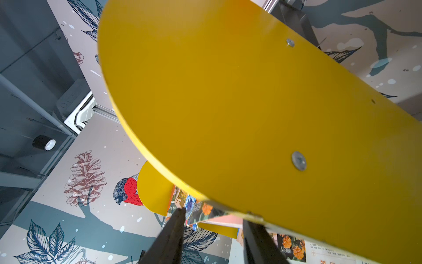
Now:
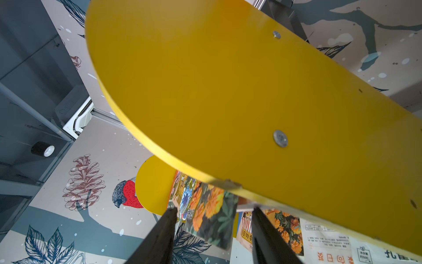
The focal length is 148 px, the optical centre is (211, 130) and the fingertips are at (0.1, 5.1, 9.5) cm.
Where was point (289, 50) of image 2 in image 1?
[302, 60]
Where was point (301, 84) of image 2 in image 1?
[314, 98]
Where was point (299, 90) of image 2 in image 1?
[313, 105]
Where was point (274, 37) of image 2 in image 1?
[288, 45]
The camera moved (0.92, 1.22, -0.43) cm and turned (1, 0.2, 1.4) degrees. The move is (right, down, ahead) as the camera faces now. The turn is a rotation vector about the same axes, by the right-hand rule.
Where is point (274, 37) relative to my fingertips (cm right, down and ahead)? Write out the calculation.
Same point in image 1: (288, 45)
Lens distortion: small
Corrected for the turn = (288, 45) rotated by (-1, -0.2, -1.4) degrees = (285, 47)
Parallax in x = 285 - 274 = 11 px
Pixels from centre = 285 - 211 = 74 px
Depth = (focal length * move right - pixels from centre * move ahead) / parallax = (148 * 0.92 - 74 * (-0.43)) / 11 = (136.16 - (-31.82)) / 11 = 167.98 / 11 = 15.3 cm
Right of the camera: about 6.5 cm
Down from the camera: about -9.0 cm
From the fingertips = (right, down, depth) - fingertips = (6.5, -9.0, 15.3) - (0.1, 5.1, 9.5) = (6.4, -14.1, 5.8) cm
Between the fingers? no
